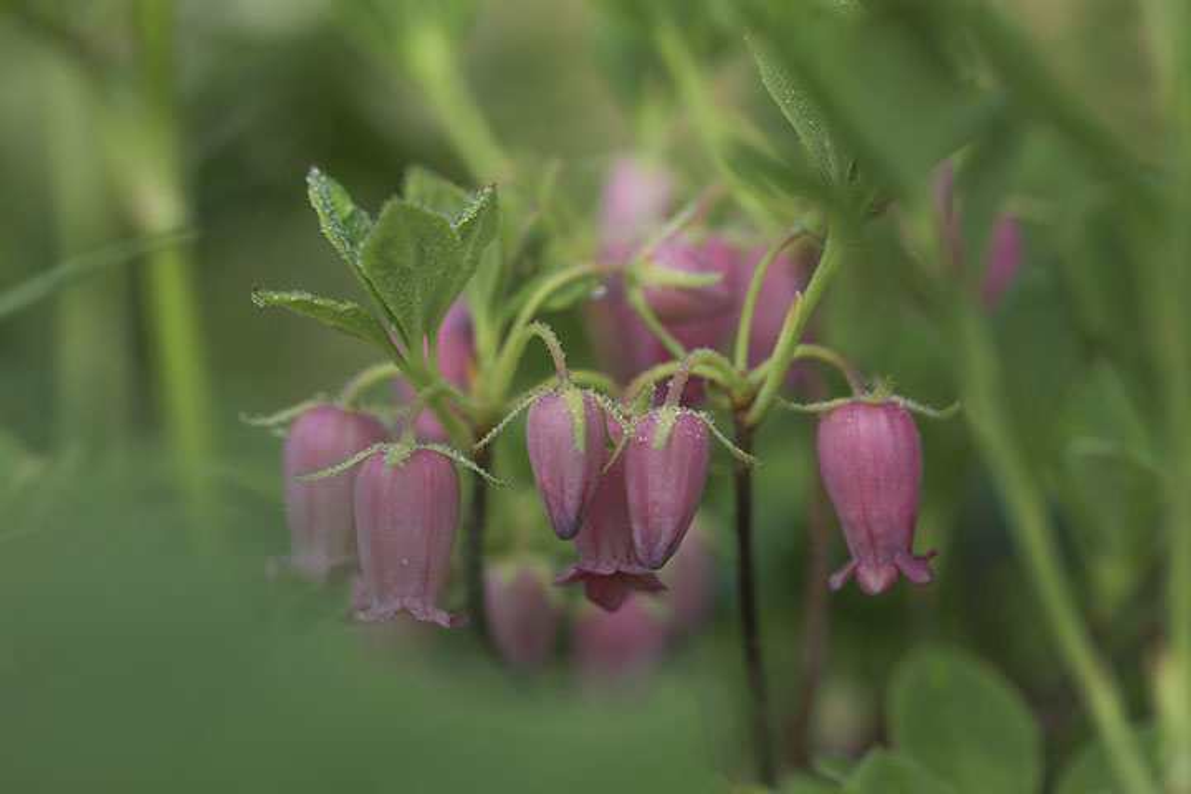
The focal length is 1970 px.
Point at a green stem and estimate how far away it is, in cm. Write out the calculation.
Position in the image: (798, 323)
Opposite edges: (751, 425), (844, 225)
Span in the image = sqrt((844 - 751)^2 + (425 - 225)^2) = 221 px
Physical span ≈ 1.5 cm
Distance = focal length * physical span / span in the image = 1970 * 1.5 / 221 = 13.4 cm
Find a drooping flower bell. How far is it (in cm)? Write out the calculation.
Position in the image: (874, 492)
Opposite edges: (862, 401), (887, 589)
Span in the image = sqrt((887 - 862)^2 + (589 - 401)^2) = 190 px
Physical span ≈ 1.4 cm
Distance = focal length * physical span / span in the image = 1970 * 1.4 / 190 = 14.5 cm
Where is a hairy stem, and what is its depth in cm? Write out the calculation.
Position in the image: (750, 607)
Opposite edges: (736, 416), (763, 783)
Span in the image = sqrt((763 - 736)^2 + (783 - 416)^2) = 368 px
Physical span ≈ 2.8 cm
Distance = focal length * physical span / span in the image = 1970 * 2.8 / 368 = 15.0 cm
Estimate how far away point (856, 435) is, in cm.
14.5
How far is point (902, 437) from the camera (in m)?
0.14
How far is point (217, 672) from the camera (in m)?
0.12
